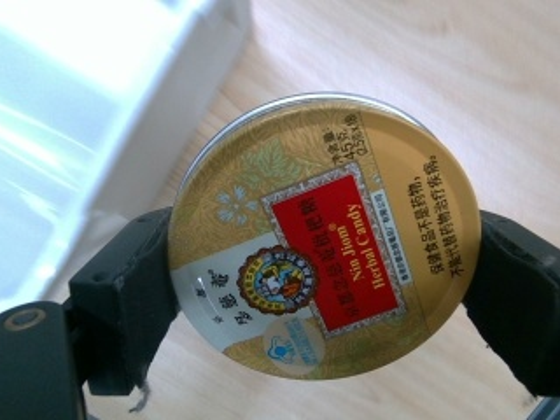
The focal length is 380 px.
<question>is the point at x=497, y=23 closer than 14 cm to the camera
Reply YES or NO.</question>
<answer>NO.</answer>
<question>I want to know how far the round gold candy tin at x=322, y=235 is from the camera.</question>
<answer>8.0 cm.</answer>
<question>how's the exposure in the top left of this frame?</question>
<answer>It's very bright there, with the white plastic looking close to washed out.</answer>
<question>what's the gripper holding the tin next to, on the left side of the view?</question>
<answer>The tin is next to a white, partly see-through plastic container.</answer>
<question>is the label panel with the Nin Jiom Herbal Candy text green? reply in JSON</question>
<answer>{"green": false, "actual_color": "red"}</answer>
